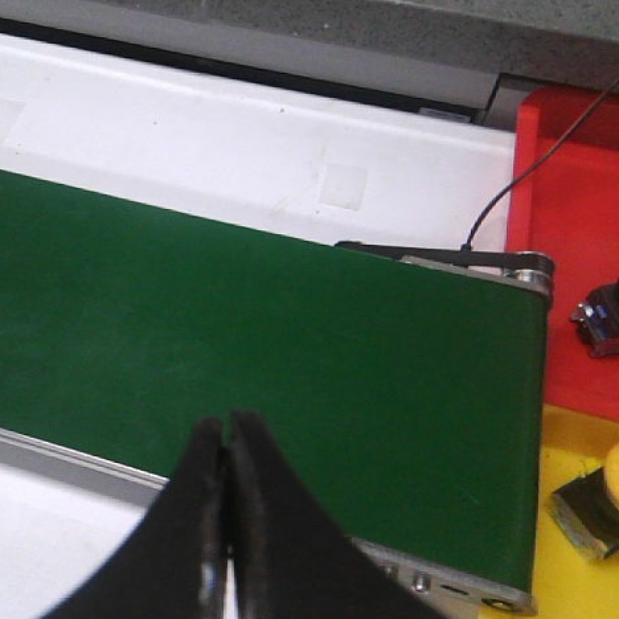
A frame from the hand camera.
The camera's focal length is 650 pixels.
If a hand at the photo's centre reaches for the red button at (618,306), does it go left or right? right
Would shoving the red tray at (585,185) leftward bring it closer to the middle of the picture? yes
